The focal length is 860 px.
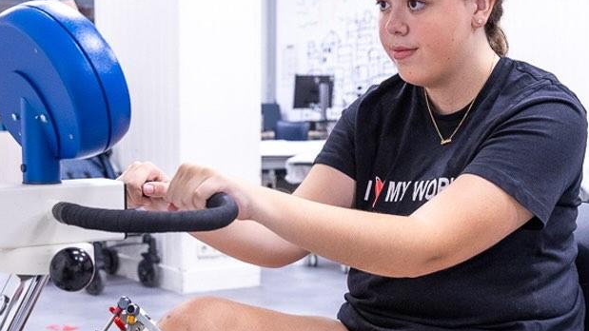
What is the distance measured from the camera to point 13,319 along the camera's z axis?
1075 mm

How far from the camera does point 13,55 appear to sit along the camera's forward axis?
0.94 m

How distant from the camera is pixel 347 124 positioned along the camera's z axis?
58.1 inches

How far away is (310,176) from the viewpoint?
1.49m

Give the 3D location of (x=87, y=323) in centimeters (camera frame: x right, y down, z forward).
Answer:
(-84, 64, 350)

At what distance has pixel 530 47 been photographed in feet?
18.3

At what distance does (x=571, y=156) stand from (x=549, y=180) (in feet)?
0.20

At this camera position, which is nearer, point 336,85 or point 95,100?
point 95,100

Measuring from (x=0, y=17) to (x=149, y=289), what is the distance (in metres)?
3.35

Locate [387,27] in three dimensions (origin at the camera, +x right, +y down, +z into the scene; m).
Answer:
(0.14, -0.20, 1.25)

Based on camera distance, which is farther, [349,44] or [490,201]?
[349,44]

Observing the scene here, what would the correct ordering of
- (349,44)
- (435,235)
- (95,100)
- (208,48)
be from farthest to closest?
(349,44)
(208,48)
(435,235)
(95,100)

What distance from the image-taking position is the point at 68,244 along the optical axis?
0.97m

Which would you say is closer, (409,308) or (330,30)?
(409,308)

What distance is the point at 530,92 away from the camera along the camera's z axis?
4.12 ft

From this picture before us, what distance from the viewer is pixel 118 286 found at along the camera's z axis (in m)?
4.24

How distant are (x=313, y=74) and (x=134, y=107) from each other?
4095mm

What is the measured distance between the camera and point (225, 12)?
13.4 ft

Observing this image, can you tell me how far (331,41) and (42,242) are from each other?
747 cm

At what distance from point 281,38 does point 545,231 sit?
7.91m

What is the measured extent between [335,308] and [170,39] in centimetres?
146

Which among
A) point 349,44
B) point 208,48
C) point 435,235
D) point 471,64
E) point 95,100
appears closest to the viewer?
point 95,100

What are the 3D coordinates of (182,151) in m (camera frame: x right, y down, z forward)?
(-0.53, -0.07, 4.03)
